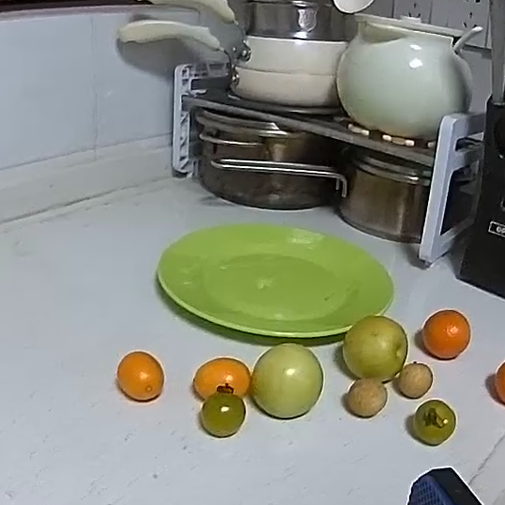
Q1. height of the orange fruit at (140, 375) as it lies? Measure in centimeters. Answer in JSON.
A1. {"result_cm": 2.7}

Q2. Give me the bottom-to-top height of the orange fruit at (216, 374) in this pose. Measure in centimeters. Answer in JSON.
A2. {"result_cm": 2.8}

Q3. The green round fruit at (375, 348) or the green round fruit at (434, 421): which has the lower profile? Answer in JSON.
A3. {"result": "green round fruit at (434, 421)"}

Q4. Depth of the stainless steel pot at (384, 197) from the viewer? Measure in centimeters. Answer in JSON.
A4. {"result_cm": 63.8}

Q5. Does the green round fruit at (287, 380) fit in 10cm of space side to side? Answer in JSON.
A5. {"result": true}

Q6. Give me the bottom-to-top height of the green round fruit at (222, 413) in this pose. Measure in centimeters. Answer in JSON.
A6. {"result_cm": 2.4}

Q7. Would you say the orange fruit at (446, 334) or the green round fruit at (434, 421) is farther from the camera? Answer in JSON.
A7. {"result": "orange fruit"}

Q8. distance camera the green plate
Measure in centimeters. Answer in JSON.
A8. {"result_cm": 55.3}

